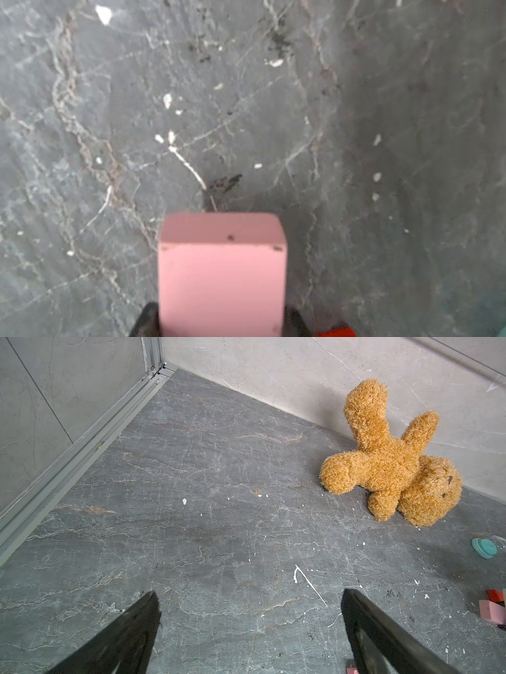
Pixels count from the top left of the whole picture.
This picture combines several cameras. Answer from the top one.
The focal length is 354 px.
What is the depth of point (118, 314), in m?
0.12
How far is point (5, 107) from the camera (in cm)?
9.5
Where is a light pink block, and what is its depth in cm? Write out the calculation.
Pixel: (222, 323)
Endpoints: (160, 323), (281, 323)
Size in pixels = 281 - 160 = 121 px
True size: about 2.7 cm
Distance = focal length * true size / size in pixels = 354 * 2.7 / 121 = 7.9 cm
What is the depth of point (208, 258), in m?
0.08
